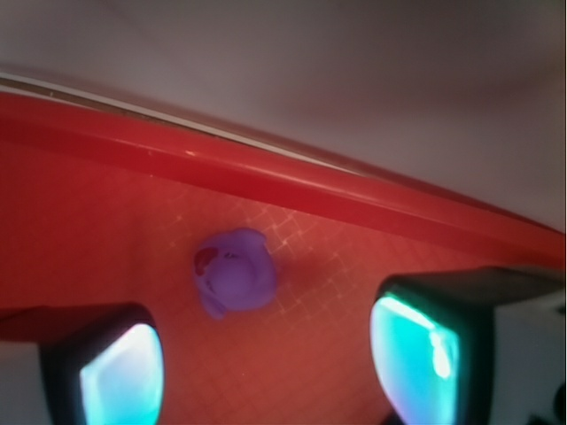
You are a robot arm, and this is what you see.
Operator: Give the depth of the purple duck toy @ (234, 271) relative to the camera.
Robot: 15 cm.
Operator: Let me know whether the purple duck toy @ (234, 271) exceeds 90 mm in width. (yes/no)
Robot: No.
